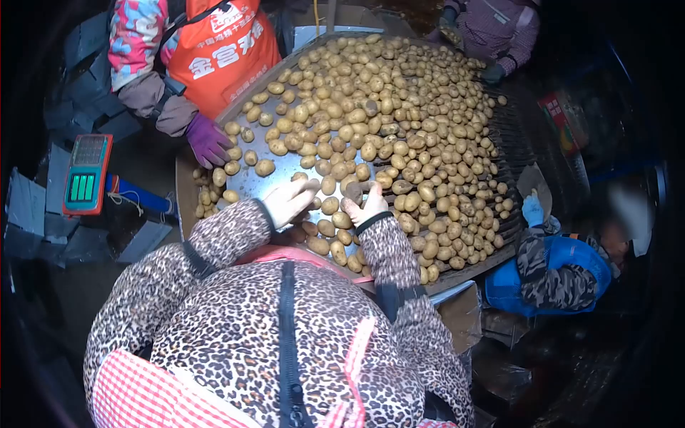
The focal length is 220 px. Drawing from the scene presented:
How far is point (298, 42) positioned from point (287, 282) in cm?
94.7

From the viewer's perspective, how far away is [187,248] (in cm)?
27.2

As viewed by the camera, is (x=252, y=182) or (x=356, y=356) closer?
(x=356, y=356)

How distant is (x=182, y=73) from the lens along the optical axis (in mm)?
389

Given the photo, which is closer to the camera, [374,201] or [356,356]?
[356,356]

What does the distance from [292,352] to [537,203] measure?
2.698 feet

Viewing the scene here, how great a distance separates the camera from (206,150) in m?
0.458

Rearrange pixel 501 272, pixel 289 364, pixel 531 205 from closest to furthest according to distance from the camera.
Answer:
pixel 289 364 → pixel 531 205 → pixel 501 272

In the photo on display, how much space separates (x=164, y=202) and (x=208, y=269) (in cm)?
71.6

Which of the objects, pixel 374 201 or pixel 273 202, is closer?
pixel 273 202

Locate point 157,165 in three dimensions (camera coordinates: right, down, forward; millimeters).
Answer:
(-1005, -289, 903)

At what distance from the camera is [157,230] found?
89.5 cm

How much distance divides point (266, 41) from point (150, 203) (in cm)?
79.8

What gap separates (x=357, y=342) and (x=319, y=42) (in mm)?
898

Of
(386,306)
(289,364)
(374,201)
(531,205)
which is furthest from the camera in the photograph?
(531,205)

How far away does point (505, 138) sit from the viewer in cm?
74.7

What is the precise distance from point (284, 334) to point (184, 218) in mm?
635

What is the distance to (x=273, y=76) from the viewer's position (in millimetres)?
587

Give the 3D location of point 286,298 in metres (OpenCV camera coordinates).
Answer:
(-0.053, 0.085, 0.214)

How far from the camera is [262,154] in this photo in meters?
0.585

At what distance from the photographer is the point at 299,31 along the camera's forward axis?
2.107 ft

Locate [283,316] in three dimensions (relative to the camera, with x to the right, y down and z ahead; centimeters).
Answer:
(-5.2, 9.6, 19.2)

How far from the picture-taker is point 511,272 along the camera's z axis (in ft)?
2.073
